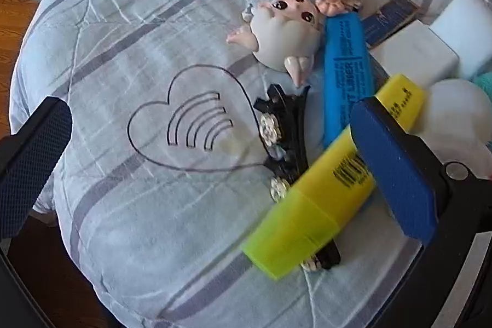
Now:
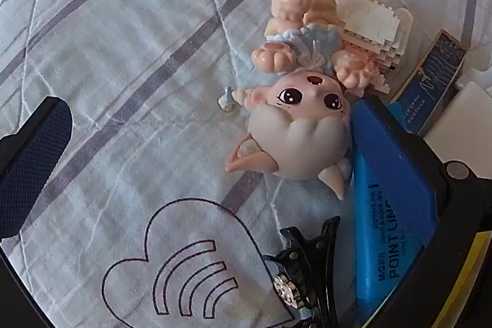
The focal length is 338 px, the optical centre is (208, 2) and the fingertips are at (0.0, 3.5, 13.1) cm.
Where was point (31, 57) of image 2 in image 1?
out of view
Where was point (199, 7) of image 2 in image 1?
out of view
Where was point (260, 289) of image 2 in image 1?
[249, 132]
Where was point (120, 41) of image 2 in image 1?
out of view
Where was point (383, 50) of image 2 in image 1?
out of view
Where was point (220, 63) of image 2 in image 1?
out of view
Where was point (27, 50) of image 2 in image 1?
out of view
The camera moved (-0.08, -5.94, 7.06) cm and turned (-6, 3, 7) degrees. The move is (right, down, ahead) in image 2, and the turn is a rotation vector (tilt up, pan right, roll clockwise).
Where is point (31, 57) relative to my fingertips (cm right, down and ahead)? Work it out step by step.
In image 1: out of view, so can't triangulate
Depth by eye ≈ 16.0 cm
Right of the camera ≈ -9.4 cm
Down from the camera ≈ 2.9 cm
Offset = (right, down, depth) - fingertips = (-9.4, 2.9, 16.0) - (0.0, 3.5, 13.1) = (-9.4, -0.6, 2.9) cm
Between the fingers? no
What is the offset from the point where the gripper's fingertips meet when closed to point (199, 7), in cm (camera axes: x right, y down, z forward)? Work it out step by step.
In image 1: out of view, so can't triangulate
Depth by eye ≈ 18.1 cm
Right of the camera = (x - centre x) * depth / focal length = (199 - 208) * 18.1 / 338 = -0.5 cm
Down from the camera = (y - centre y) * depth / focal length = (7 - 2) * 18.1 / 338 = 0.3 cm
Offset = (right, down, depth) - fingertips = (-0.5, 0.3, 18.1) - (0.0, 3.5, 13.1) = (-0.5, -3.2, 5.0) cm
Between the fingers? no
